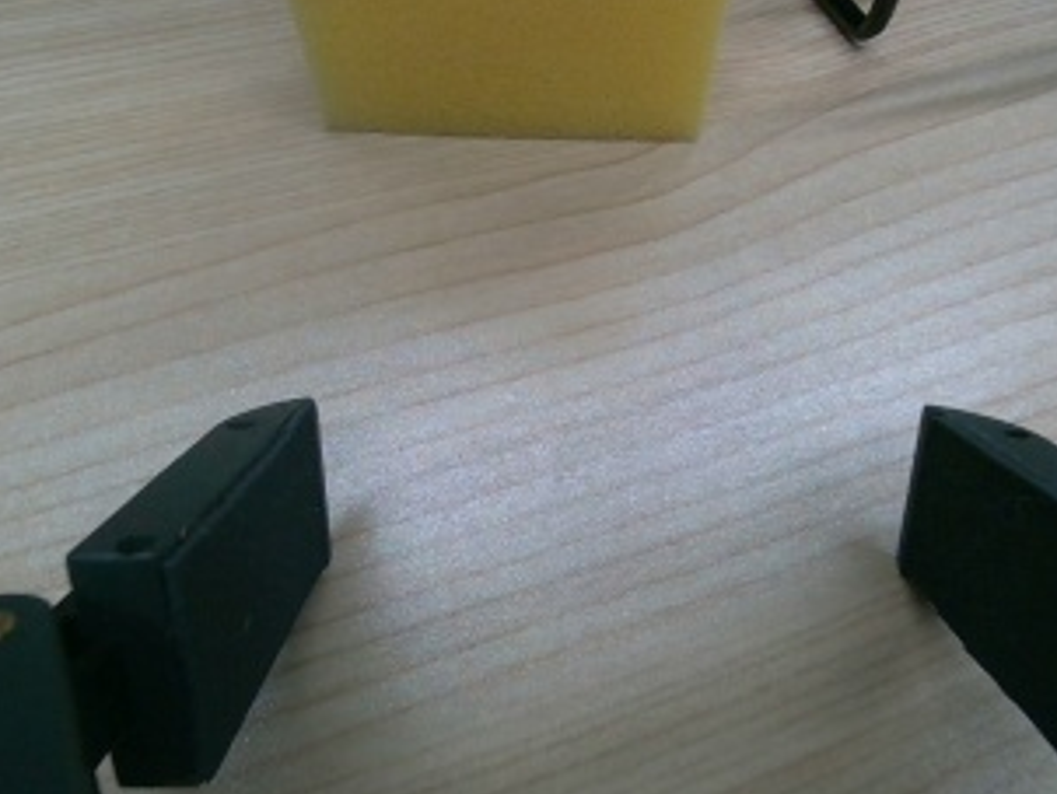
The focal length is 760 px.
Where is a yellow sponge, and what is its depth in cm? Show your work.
Location: (509, 61)
Edge pixels: (313, 61), (712, 61)
Size in pixels = 712 − 313 = 399 px
Physical size ≈ 6.6 cm
Depth = focal length × physical size ÷ size in pixels = 760 × 6.6 ÷ 399 = 12.6 cm
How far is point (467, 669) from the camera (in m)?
0.097
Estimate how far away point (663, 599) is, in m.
0.101
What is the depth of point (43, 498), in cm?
10.7
